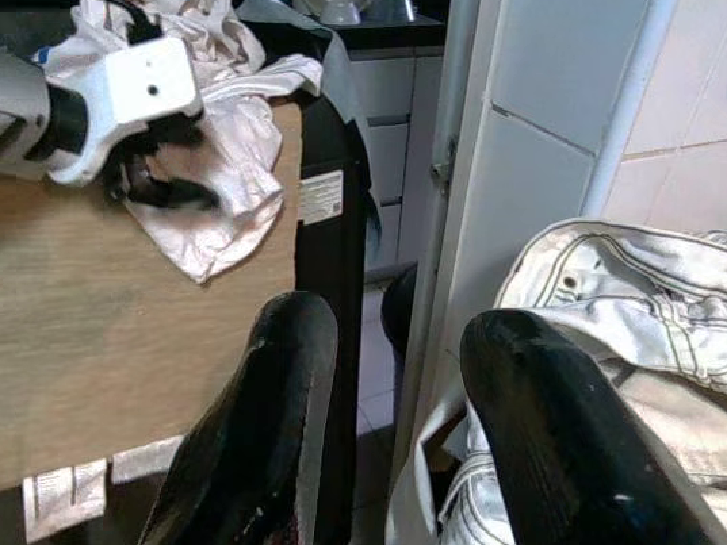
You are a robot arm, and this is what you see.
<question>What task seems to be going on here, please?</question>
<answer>Handling clothes or laundry.</answer>
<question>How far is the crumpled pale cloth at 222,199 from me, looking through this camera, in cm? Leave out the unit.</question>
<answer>46.1</answer>
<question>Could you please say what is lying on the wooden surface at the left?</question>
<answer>A crumpled pale cloth is lying on the wooden surface.</answer>
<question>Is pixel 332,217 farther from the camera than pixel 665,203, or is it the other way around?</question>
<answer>pixel 332,217</answer>
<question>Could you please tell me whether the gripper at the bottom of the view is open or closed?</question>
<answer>It is open.</answer>
